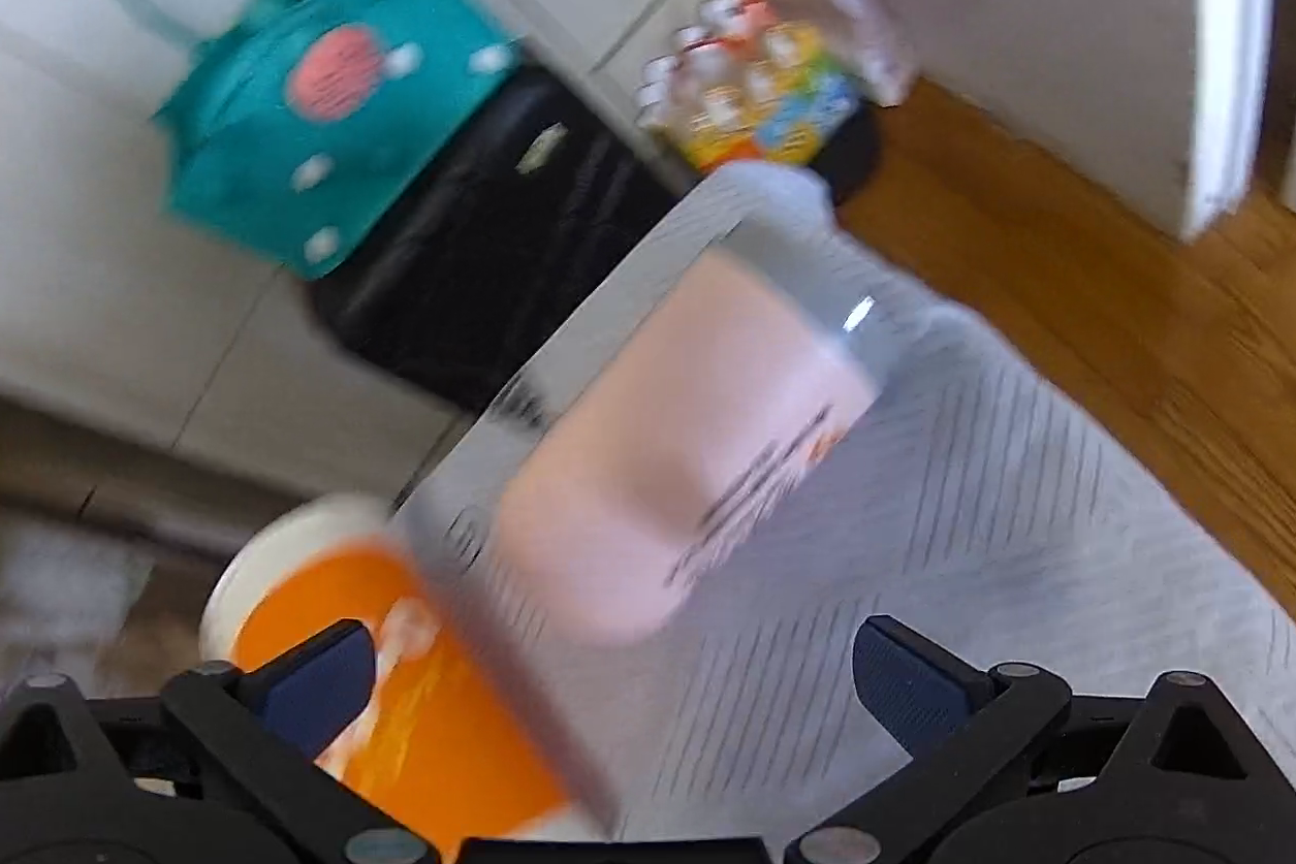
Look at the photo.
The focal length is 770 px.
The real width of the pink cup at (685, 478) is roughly 5.5 centimeters.
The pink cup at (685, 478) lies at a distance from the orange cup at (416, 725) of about 9.8 centimeters.
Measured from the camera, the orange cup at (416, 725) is 19.5 centimeters away.
